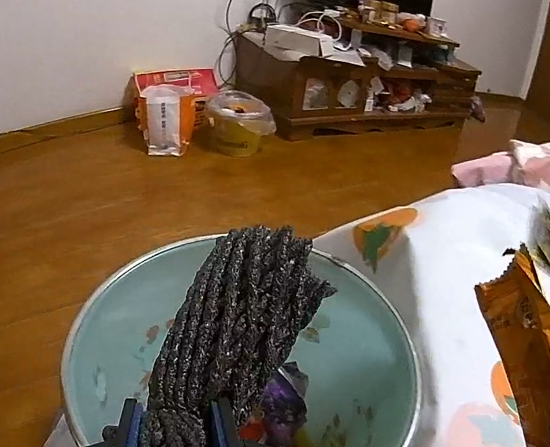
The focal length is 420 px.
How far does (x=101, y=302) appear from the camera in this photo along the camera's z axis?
0.263 m

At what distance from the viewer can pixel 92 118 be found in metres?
1.792

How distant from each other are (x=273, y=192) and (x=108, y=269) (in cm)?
66.3

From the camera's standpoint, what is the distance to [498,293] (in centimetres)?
16.3

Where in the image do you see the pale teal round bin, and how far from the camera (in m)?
[106,317], 0.270 m

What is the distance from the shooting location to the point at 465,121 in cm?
277.5

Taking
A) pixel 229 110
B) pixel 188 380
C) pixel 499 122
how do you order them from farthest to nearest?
pixel 499 122
pixel 229 110
pixel 188 380

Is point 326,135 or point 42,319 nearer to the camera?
point 42,319

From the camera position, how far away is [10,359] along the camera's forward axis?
32.66 inches

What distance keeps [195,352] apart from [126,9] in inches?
74.11

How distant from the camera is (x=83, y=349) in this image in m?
0.239

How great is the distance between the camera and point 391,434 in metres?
0.233

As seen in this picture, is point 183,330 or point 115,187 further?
point 115,187

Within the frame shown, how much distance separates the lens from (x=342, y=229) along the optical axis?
490mm

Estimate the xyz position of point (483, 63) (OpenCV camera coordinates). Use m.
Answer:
(1.826, -1.417, 3.131)

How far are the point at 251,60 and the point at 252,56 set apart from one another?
21mm

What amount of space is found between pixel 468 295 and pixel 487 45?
3.600 m

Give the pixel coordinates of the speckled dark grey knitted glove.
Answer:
(230,331)

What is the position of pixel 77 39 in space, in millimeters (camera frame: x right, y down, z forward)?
(-780, -837, 1570)
